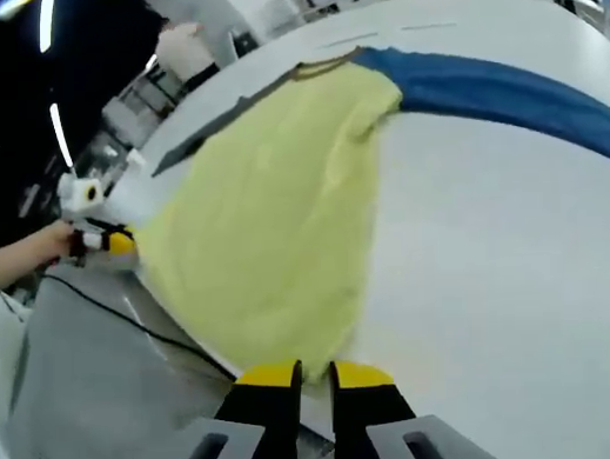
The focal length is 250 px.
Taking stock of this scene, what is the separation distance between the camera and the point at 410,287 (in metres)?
0.116

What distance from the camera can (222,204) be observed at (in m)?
0.256

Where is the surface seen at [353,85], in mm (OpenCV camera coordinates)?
(55, -174, 259)

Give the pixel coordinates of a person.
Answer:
(182,48)

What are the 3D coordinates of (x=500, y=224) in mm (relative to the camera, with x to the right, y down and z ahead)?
(105, -5, 105)

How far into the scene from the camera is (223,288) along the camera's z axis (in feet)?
0.613

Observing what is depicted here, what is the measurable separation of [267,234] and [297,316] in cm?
7.4

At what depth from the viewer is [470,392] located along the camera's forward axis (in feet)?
0.240

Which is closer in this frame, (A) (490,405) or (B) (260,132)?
(A) (490,405)

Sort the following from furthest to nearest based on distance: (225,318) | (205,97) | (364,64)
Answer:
1. (205,97)
2. (364,64)
3. (225,318)

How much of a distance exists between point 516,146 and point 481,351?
13.6 centimetres

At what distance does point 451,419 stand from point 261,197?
0.214m

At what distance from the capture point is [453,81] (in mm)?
180

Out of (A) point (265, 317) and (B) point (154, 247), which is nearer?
(A) point (265, 317)

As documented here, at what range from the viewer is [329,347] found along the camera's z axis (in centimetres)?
11.9

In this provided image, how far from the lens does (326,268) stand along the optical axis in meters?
0.145

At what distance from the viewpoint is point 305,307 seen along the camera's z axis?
0.138 m

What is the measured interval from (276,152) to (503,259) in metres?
0.224
